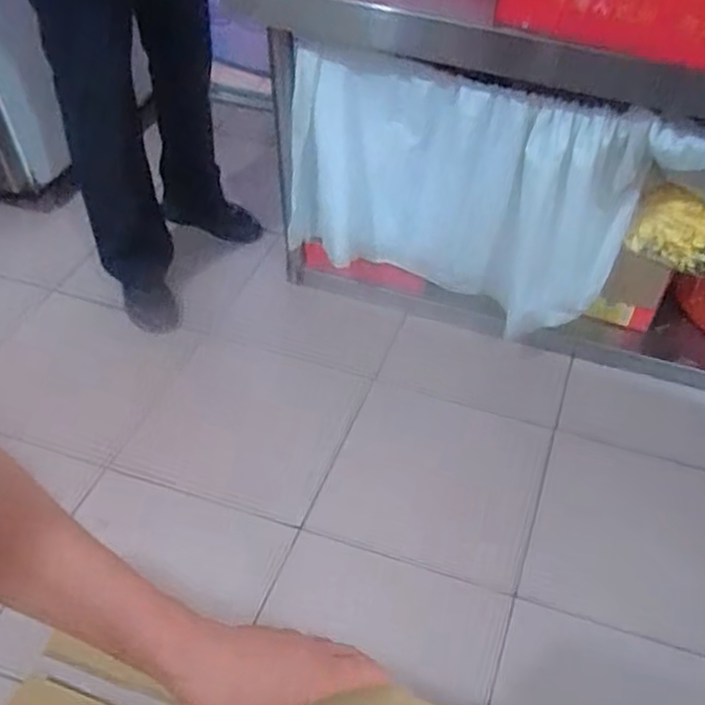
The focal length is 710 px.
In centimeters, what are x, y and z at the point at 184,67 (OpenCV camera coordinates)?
(-39.1, -65.9, 177.9)

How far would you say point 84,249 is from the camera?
1826 mm

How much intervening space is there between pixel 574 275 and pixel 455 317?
342 millimetres

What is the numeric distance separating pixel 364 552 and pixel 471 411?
17.01 inches

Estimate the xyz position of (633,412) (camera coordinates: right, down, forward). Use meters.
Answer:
(0.640, 0.140, 1.569)

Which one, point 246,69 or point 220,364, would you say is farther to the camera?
point 246,69

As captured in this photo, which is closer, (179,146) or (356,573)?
(356,573)

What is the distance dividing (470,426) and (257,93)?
4.864ft

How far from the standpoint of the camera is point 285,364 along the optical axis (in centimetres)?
168.8

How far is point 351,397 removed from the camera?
63.59 inches

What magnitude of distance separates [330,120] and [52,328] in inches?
34.03

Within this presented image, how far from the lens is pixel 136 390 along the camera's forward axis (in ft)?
5.708

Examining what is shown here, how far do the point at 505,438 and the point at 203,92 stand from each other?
44.03 inches

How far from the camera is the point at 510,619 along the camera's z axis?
48.53 inches

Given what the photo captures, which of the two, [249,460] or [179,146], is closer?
[249,460]

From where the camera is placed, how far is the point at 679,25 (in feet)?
3.524

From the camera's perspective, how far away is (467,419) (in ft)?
5.116

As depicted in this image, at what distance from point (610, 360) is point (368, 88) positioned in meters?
0.813

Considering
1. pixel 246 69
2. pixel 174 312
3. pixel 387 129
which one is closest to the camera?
pixel 387 129

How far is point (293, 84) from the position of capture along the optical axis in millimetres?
1483

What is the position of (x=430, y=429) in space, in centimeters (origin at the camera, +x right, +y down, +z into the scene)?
(17.8, 17.7, 157.0)

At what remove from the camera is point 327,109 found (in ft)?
4.910

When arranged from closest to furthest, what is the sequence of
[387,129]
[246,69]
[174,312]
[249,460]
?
[387,129], [249,460], [174,312], [246,69]
